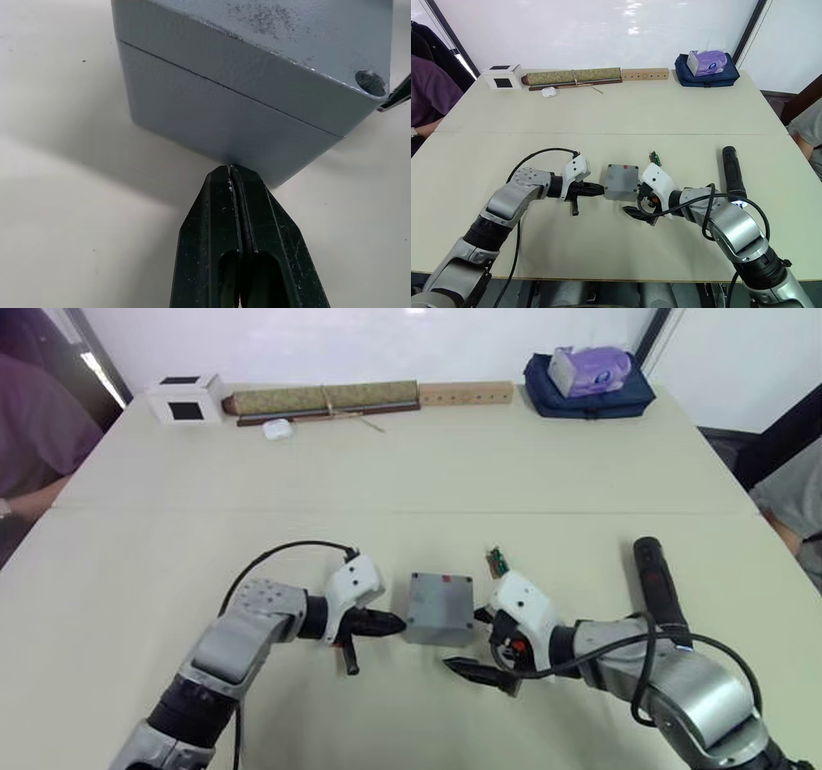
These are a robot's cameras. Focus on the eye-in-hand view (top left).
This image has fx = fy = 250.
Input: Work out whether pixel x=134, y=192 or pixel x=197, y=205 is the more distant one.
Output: pixel x=134, y=192
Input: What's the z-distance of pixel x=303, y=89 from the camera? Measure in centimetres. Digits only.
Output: 6.2
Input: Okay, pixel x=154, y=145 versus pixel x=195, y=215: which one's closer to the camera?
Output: pixel x=195, y=215
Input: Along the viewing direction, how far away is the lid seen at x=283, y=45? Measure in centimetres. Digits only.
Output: 5.9
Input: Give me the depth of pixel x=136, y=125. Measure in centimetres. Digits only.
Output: 11.3
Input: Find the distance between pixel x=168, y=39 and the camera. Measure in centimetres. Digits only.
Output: 6.5
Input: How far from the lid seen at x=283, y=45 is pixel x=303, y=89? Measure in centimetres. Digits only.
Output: 1.2
